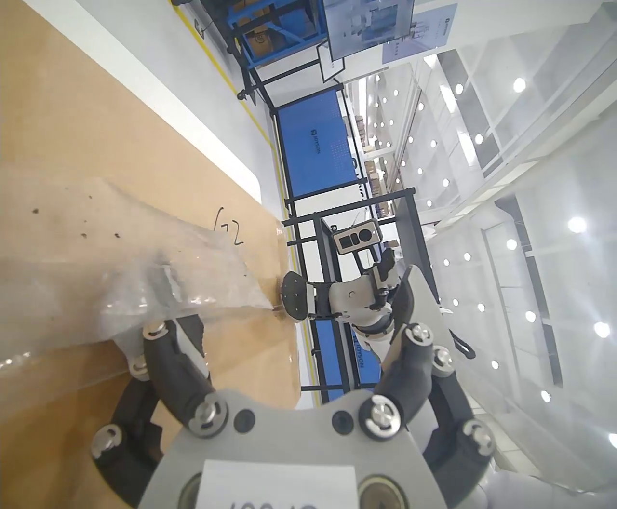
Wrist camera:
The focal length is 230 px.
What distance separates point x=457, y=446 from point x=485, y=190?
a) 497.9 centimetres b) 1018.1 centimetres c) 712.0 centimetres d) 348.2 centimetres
a
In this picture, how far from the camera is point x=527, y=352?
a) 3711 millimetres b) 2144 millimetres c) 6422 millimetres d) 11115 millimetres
a
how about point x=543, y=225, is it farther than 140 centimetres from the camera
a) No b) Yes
b
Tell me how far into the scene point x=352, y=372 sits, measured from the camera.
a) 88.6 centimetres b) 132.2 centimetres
a
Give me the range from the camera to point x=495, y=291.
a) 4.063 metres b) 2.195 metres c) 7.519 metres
a
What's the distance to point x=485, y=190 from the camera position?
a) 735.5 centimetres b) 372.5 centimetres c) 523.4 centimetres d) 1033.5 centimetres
b
